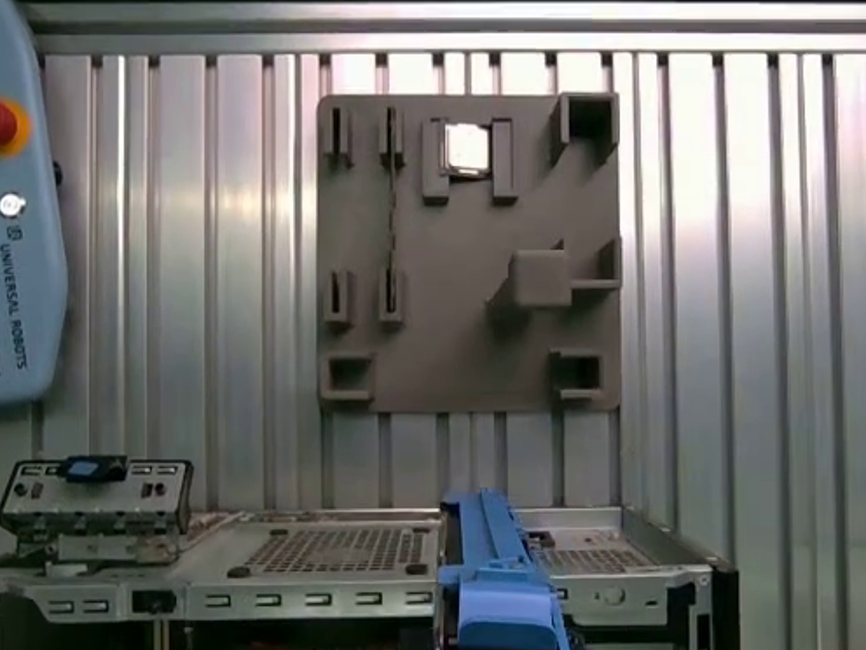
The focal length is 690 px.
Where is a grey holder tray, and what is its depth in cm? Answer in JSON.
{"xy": [470, 299], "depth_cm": 46.8}
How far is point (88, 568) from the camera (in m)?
0.34
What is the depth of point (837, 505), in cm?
48.0
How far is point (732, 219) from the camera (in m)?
0.48
